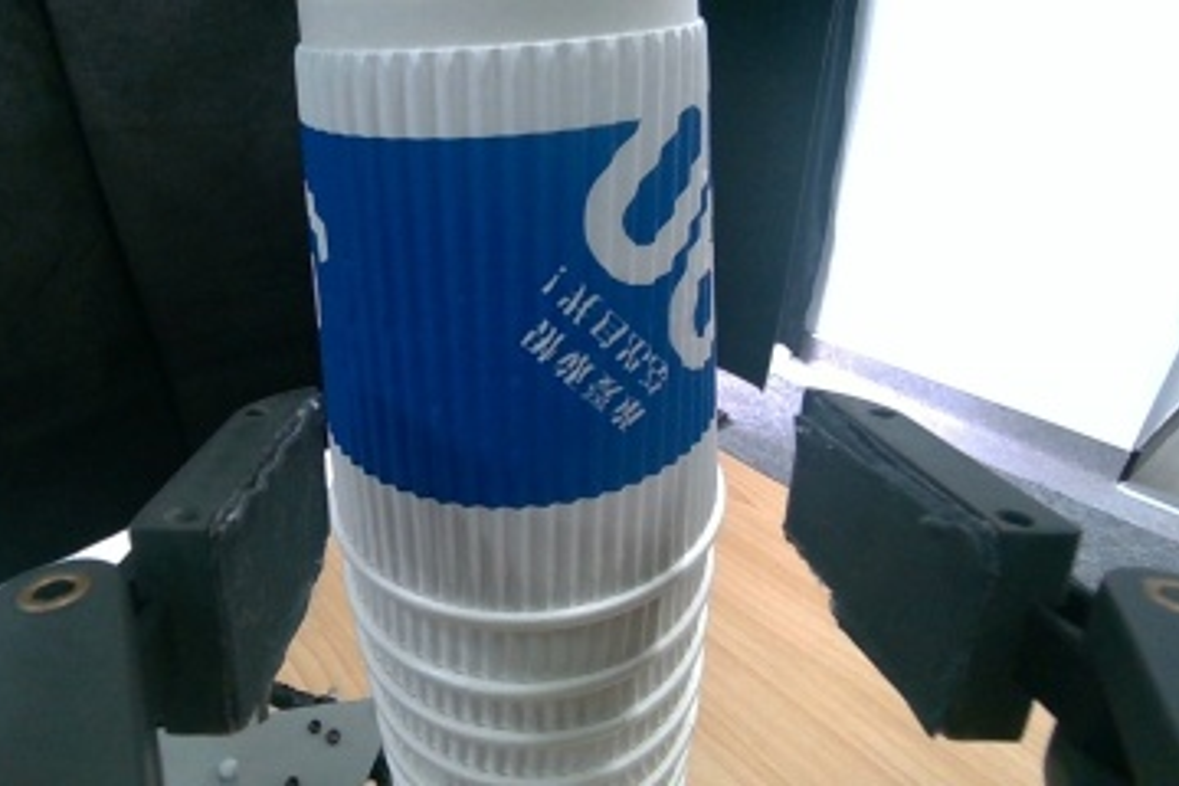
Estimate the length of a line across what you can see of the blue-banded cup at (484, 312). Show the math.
Real size ≈ 6.0 cm
Edges: (323, 322), (712, 299)
Apparent size = sqrt((712 - 323)^2 + (322 - 299)^2) = 390 px
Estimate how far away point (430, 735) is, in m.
0.137
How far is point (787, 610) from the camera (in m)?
0.465
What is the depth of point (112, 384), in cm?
115.2
